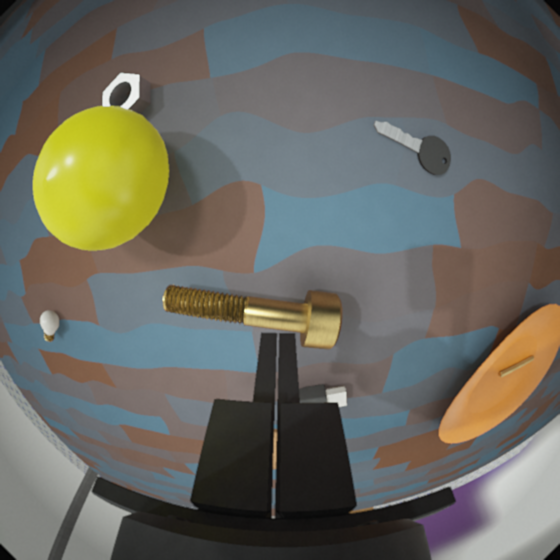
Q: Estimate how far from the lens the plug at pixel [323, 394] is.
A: approx. 151 millimetres
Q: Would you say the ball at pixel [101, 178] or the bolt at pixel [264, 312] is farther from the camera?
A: the bolt
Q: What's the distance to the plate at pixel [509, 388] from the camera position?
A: approx. 175 millimetres
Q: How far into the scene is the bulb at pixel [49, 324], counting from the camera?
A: approx. 136 millimetres
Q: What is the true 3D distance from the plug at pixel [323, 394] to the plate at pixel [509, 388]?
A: approx. 260 millimetres
